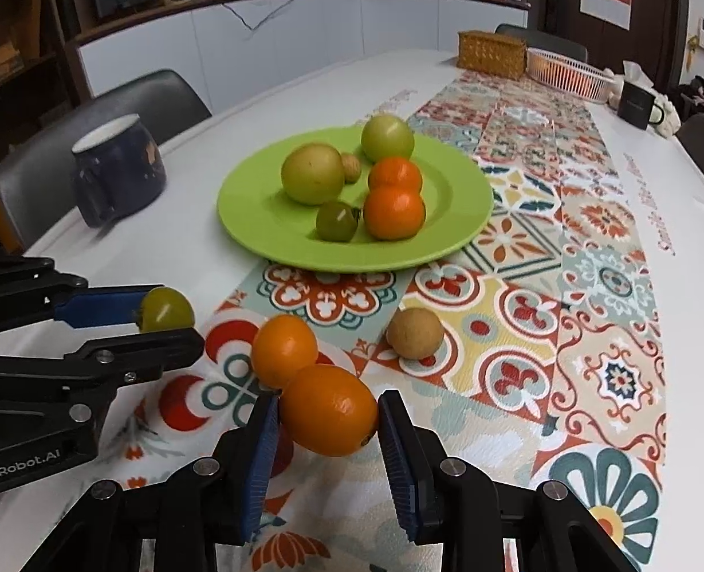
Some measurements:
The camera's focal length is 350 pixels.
In this photo, does point (216, 19) lie less than 380 millimeters from the point the shot was taken from? Return a boolean.
=> false
What's the range from the camera to point (154, 454)? No need to be exact. Answer in a sentence.
=> The distance from the camera to point (154, 454) is 144 millimeters.
What depth does the camera see point (396, 340) at? No need to be exact. Answer in a sentence.
=> The distance between the lens and point (396, 340) is 174 millimeters.
What's the range from the camera to point (323, 257)? No need to be exact. Answer in a sentence.
=> In camera coordinates, point (323, 257) has a depth of 209 millimeters.
Guess how far point (515, 506) is from the lens. No need to be exact. Answer in a sentence.
=> The camera is separated from point (515, 506) by 61 millimeters.
